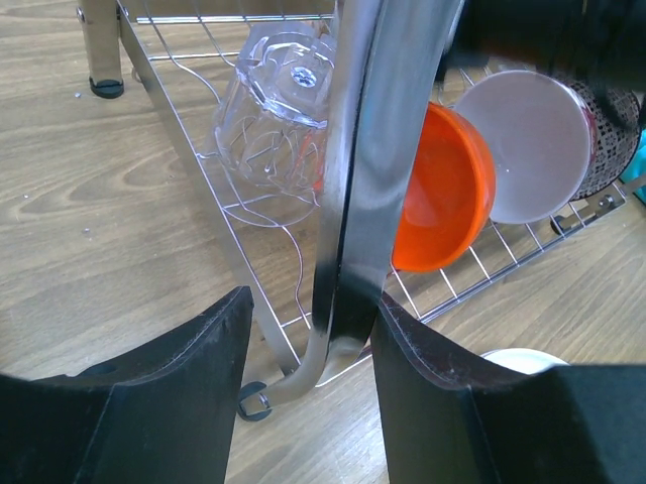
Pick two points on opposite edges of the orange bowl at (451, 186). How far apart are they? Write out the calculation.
True size ≈ 9.3 cm
Edge pixels: (431, 270), (468, 122)
Size in pixels = sqrt((468 - 431)^2 + (270 - 122)^2) = 153 px
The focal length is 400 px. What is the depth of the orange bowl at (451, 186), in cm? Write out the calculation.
Distance from the camera = focal length * true size / size in pixels = 400 * 9.3 / 153 = 24.3 cm
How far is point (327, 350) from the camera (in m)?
0.12
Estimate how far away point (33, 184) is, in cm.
25.6
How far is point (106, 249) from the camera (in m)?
0.26
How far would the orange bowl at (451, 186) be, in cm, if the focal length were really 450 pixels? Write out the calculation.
Distance from the camera = focal length * true size / size in pixels = 450 * 9.3 / 153 = 27.4 cm
